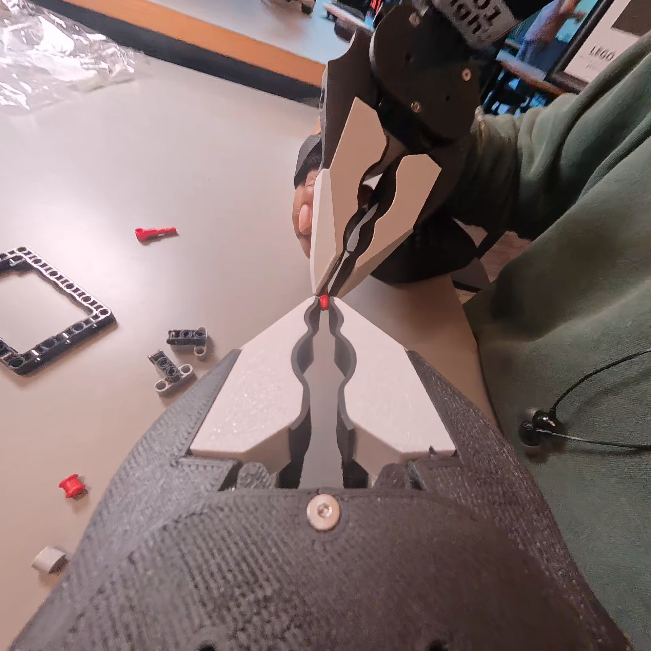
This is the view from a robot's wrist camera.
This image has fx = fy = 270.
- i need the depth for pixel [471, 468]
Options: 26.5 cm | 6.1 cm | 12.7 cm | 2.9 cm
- 6.1 cm
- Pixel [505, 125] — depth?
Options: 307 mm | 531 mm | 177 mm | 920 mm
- 307 mm
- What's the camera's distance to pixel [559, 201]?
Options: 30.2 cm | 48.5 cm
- 30.2 cm
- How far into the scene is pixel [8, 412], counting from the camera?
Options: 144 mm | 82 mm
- 144 mm
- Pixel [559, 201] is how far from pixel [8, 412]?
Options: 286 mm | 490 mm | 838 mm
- 490 mm
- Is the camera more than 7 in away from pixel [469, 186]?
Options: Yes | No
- Yes
